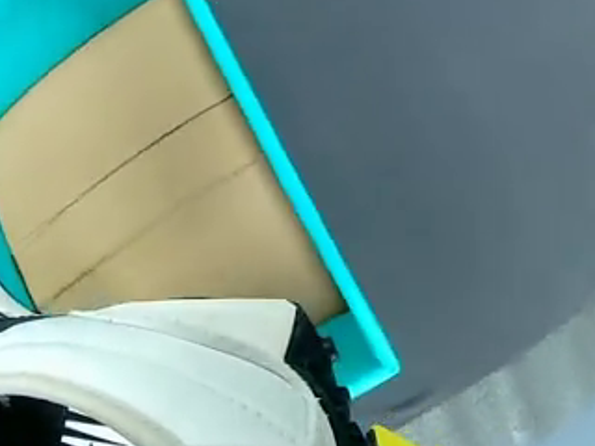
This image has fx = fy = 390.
Find the distance between point (372, 231) and the camera.
0.328 meters
Along the viewing direction, how far away is point (465, 294)?
0.326 meters
From where this photo was taken, how far away is point (136, 283)?
0.330 meters
Let me check the distance from point (465, 294) to point (86, 183).
0.364 meters
Camera distance of point (86, 183)?
0.330 meters
How far apart are point (136, 283) and point (538, 88) in real space, point to point?
0.423 meters
how far point (357, 264) from point (372, 231)
0.031 meters
Report the depth value at point (512, 337).
0.326 meters
